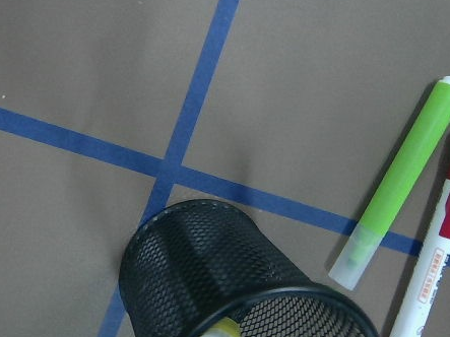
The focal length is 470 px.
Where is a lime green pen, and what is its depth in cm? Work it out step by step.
Pixel: (448, 93)
Opposite edges: (385, 173), (411, 188)
Span in pixels = √((411 − 385)² + (188 − 173)²) = 30 px
Actual span ≈ 1.6 cm
Depth = focal length × actual span / span in pixels = 470 × 1.6 / 30 = 25.1 cm
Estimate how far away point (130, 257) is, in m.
0.236
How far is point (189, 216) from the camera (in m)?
0.233
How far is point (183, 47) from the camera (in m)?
0.232
